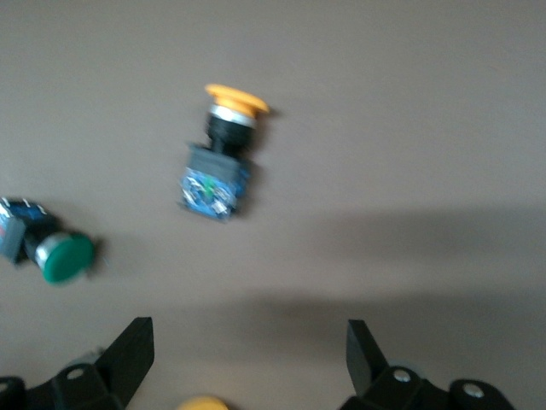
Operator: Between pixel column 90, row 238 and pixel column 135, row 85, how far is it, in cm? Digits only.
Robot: 12.3
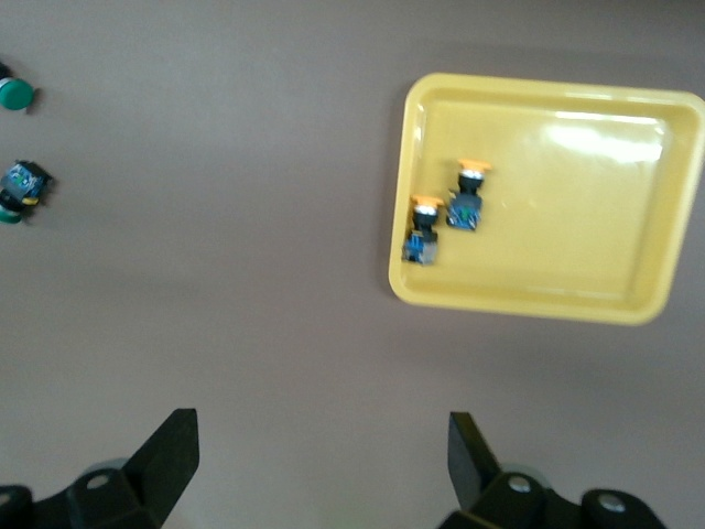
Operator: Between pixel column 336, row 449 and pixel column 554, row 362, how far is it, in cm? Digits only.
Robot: 32.1
